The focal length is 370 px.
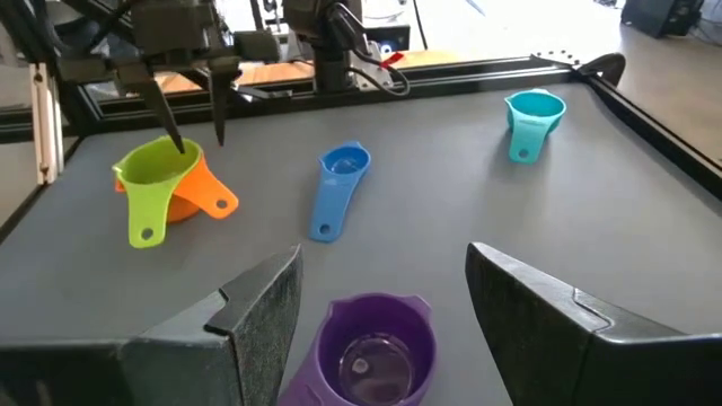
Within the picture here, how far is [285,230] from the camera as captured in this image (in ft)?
1.190

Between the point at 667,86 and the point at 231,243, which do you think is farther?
the point at 667,86

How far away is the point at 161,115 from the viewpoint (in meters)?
0.334

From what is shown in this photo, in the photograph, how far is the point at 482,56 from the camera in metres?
0.608

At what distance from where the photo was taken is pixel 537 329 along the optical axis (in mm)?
72

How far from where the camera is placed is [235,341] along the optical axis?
6.0 cm

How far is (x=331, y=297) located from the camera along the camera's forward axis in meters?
0.305

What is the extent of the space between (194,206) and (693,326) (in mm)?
440

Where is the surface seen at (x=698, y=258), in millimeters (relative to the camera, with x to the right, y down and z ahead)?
(288, 51, 309)

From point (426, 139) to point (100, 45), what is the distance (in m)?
0.350

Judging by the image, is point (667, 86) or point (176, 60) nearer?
point (176, 60)

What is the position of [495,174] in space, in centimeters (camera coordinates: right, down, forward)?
(15.0, -2.7, 40.4)

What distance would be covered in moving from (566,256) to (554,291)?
11.24 inches

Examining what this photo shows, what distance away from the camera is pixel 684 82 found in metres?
2.166

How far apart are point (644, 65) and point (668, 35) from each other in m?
0.615

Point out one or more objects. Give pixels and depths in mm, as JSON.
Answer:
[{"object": "purple cup", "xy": [375, 349], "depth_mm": 260}]

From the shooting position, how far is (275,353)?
82 mm
